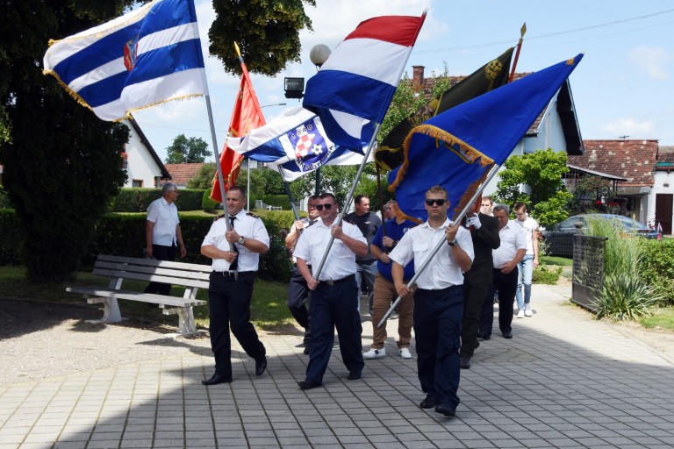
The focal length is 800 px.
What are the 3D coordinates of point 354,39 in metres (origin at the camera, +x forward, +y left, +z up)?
(7.50, -0.16, 1.74)

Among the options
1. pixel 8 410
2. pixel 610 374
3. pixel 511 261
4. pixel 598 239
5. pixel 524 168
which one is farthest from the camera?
pixel 524 168

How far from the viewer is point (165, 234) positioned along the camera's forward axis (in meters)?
11.8

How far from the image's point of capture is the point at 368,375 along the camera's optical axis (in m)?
8.23

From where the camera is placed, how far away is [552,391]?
7609 mm

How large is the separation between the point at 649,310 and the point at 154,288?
307 inches

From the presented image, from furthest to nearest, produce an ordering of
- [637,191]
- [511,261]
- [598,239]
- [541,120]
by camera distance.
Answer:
[637,191], [541,120], [598,239], [511,261]

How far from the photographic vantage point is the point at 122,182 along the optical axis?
13.8 meters

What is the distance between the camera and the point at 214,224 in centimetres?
787

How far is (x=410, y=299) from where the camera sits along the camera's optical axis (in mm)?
9119

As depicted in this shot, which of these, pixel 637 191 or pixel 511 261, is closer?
pixel 511 261

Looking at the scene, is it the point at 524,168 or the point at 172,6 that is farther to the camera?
the point at 524,168

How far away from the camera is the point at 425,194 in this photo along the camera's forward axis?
752 cm

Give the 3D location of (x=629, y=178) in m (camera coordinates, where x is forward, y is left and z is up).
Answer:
(43.59, -16.04, 2.52)

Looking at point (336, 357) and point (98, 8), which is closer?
point (336, 357)

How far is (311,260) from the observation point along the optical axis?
312 inches

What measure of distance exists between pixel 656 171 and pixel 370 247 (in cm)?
5053

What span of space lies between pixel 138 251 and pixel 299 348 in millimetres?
7955

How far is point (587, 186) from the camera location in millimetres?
35396

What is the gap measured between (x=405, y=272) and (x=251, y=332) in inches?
65.3

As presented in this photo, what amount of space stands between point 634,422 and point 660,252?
7.68 metres

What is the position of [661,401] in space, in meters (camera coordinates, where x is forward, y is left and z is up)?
(7.35, -3.01, -1.64)

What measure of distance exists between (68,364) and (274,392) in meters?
2.60
